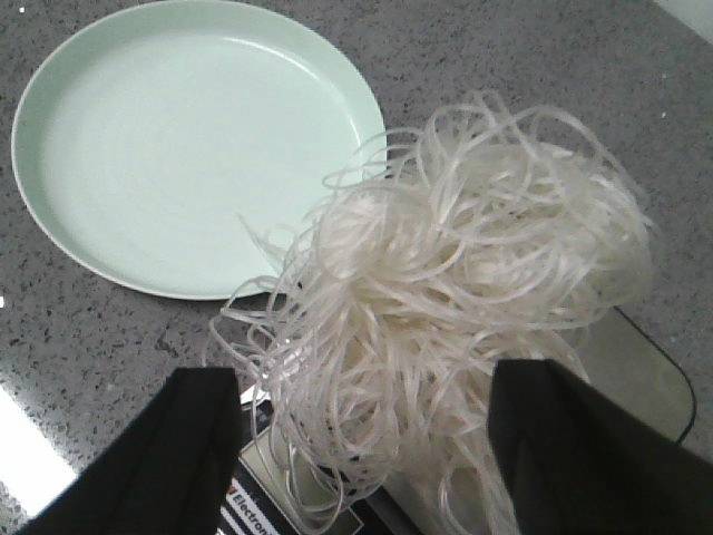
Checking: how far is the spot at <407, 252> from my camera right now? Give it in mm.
175 millimeters.
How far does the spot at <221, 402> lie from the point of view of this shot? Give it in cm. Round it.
9 centimeters.
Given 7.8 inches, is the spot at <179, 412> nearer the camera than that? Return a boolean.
True
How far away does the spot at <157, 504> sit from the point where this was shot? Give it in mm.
72 millimeters.
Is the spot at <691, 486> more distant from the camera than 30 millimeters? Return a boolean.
True
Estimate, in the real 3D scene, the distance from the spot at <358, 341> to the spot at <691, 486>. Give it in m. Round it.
0.11 meters.
